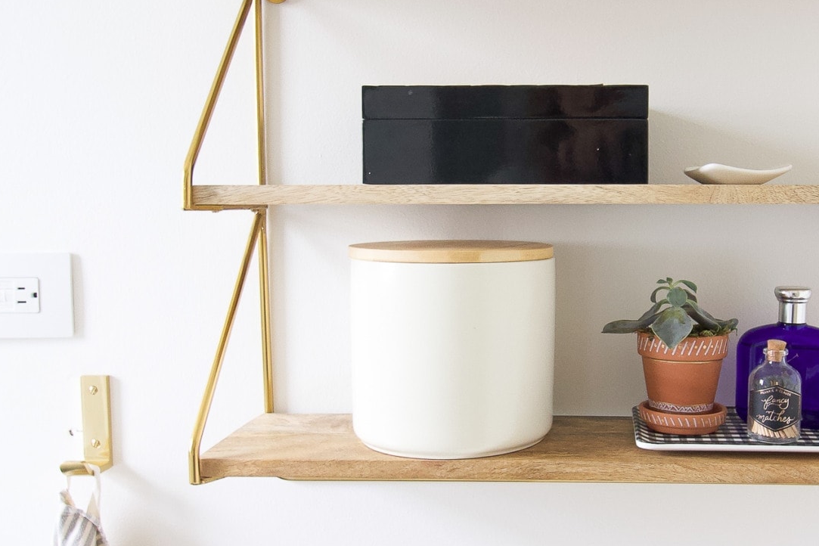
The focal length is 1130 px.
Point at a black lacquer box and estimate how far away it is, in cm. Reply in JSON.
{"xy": [504, 133], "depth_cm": 85.0}
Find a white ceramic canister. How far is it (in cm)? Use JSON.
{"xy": [452, 346], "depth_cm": 83.2}
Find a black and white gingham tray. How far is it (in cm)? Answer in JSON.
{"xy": [764, 445], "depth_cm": 84.6}
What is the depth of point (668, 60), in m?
0.967
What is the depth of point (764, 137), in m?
0.967
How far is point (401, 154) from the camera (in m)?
0.863
